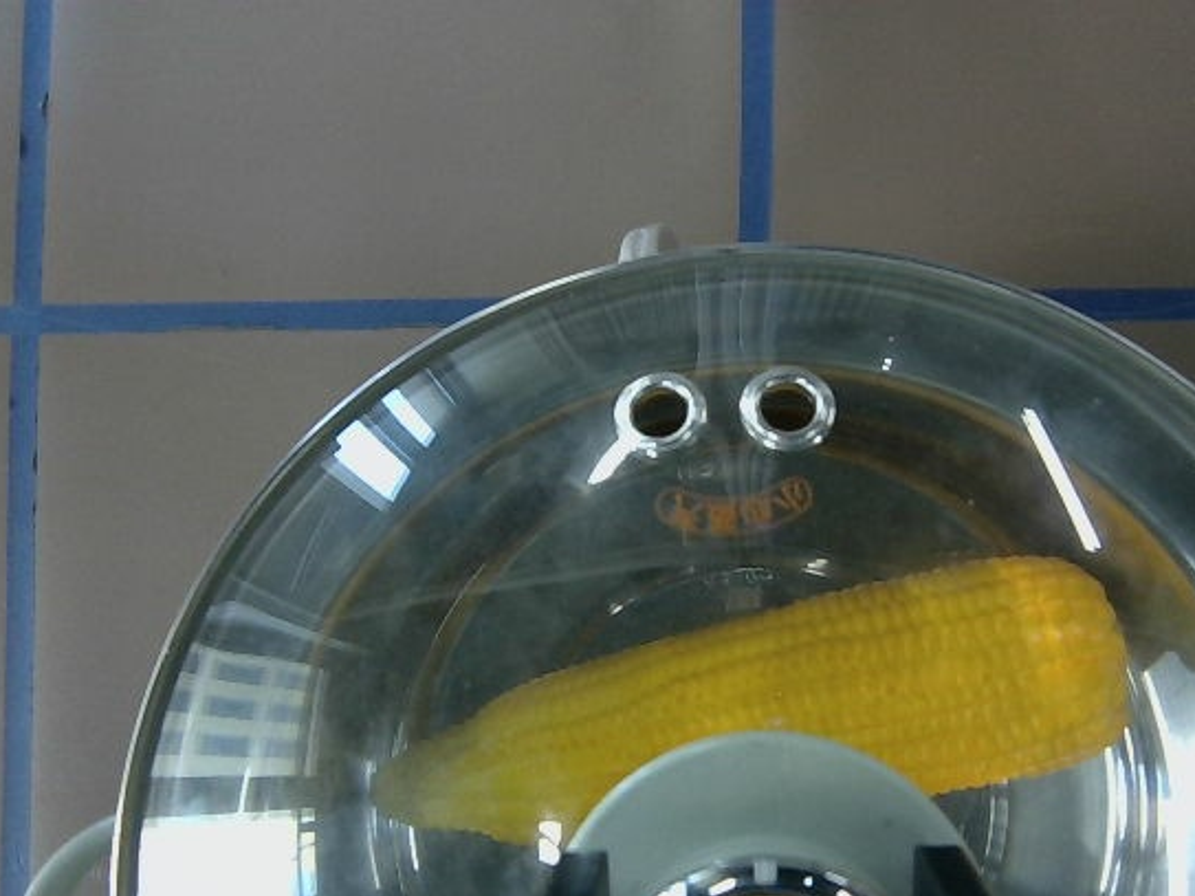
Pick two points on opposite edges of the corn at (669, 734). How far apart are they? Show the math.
True span ≈ 17.3 cm
Edges: (376, 793), (1122, 644)
Span in the image = √((1122 - 376)² + (793 - 644)²) = 761 px
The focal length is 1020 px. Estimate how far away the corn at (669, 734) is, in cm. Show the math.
Depth = focal length × true span / span in the image = 1020 × 17.3 / 761 = 23.2 cm
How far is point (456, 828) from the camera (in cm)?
23.7
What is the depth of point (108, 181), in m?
0.338
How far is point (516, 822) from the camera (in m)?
0.235
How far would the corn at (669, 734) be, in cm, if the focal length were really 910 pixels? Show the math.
Depth = focal length × true span / span in the image = 910 × 17.3 / 761 = 20.7 cm
